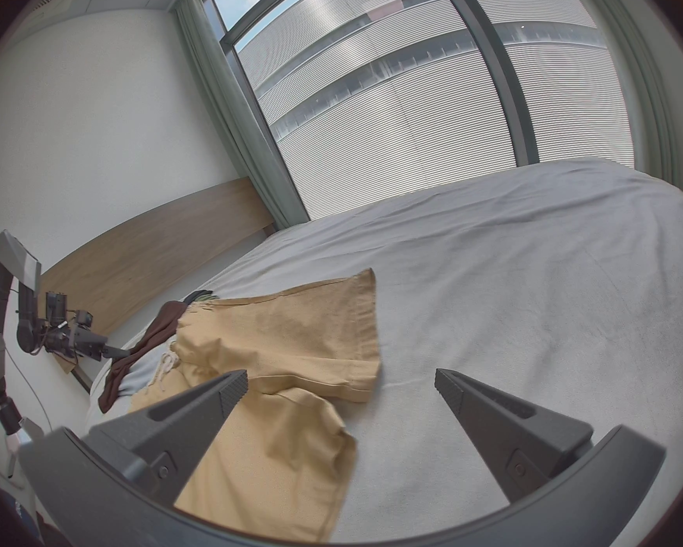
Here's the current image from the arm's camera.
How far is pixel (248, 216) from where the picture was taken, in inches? ~49.6 inches
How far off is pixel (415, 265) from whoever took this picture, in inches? ~12.5 inches
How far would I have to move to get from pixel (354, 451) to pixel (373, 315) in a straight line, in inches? ~6.1 inches
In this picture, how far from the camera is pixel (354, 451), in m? ~0.120 metres
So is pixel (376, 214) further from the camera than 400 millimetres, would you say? yes
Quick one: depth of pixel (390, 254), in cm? ~39.1 centimetres
